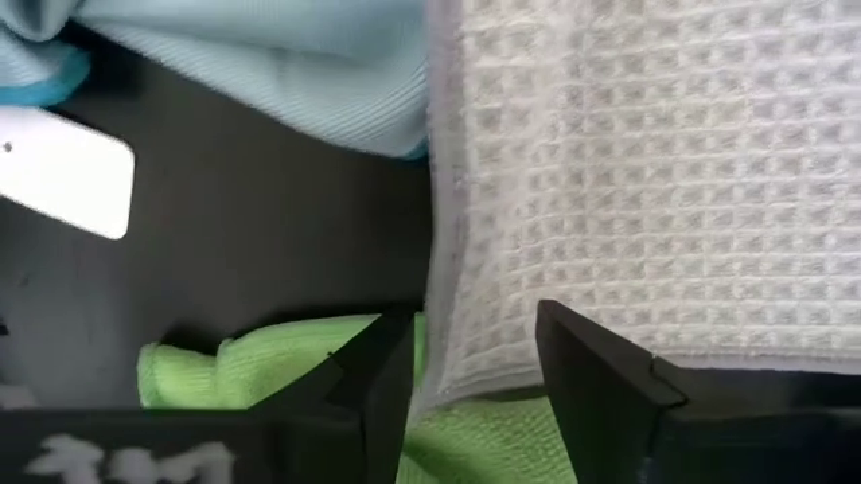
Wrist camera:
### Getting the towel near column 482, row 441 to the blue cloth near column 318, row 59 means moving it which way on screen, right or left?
Left.

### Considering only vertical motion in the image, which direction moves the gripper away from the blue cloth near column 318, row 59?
Down.

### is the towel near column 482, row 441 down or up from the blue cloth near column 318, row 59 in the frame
Down.

